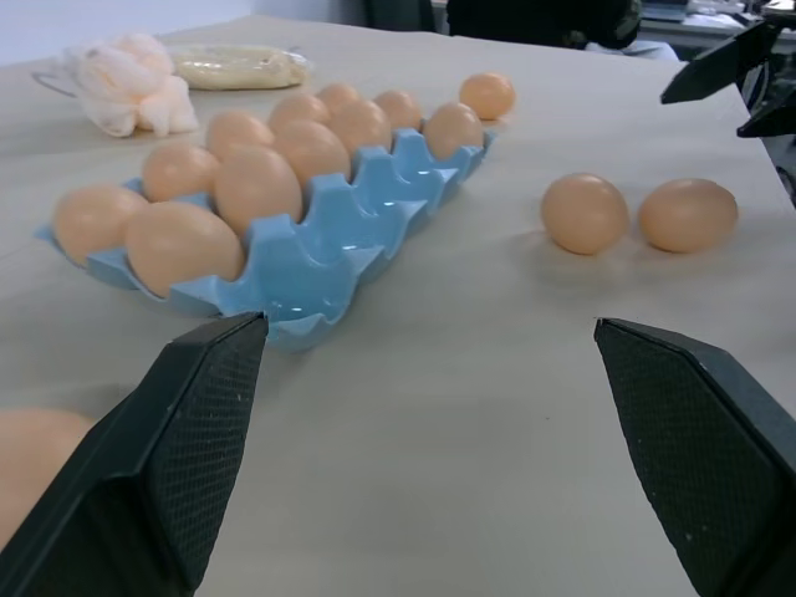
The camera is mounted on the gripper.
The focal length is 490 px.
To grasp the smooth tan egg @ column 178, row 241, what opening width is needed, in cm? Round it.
About 4 centimeters.

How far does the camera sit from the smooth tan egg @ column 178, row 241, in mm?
About 182 millimeters.

